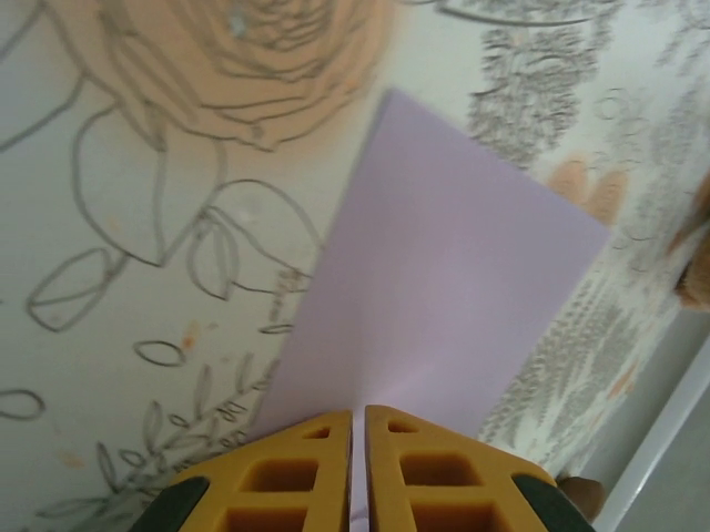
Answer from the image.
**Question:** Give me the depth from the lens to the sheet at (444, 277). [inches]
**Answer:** The depth is 3.8 in.

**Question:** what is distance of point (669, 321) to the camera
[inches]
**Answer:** About 19.3 in from the camera.

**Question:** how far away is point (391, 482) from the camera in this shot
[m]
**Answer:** Its depth is about 0.062 m.

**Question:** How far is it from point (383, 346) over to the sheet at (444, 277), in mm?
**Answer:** Just about 21 mm.

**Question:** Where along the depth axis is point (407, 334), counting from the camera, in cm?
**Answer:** Depth: 9.8 cm.

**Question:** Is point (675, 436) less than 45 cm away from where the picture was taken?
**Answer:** No

